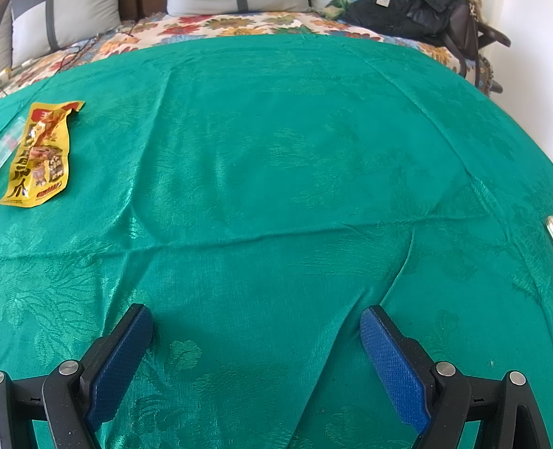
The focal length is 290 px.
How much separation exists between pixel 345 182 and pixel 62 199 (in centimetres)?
18.6

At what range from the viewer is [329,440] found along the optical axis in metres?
0.085

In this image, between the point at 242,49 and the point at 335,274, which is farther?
the point at 242,49

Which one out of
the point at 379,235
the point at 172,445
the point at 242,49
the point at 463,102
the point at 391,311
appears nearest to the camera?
the point at 172,445

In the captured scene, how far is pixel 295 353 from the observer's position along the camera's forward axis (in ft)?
0.354

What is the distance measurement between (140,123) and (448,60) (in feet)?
3.335

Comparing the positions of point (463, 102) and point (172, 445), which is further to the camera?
point (463, 102)

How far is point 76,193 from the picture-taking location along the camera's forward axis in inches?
6.20

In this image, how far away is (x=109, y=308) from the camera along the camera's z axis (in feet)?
0.370

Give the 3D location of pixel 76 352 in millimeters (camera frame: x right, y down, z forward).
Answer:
(-89, 58, 97)

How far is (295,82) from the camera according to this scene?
260 millimetres

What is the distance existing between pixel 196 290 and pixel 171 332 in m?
0.023

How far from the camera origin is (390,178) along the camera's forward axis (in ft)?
0.576

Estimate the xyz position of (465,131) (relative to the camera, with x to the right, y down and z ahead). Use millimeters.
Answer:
(192, -93, 232)

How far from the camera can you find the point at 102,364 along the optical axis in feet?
0.215

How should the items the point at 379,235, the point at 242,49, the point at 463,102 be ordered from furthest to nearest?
the point at 242,49 → the point at 463,102 → the point at 379,235

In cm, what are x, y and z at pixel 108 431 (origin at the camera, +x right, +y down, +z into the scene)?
(-6.6, 8.4, 7.8)

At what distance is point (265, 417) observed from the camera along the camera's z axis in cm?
9.1

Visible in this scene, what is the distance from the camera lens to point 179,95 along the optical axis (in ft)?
0.779

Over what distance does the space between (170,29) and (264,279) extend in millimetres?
914

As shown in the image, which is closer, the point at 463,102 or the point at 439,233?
the point at 439,233

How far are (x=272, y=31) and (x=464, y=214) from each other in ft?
2.375

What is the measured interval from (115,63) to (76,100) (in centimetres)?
12.6
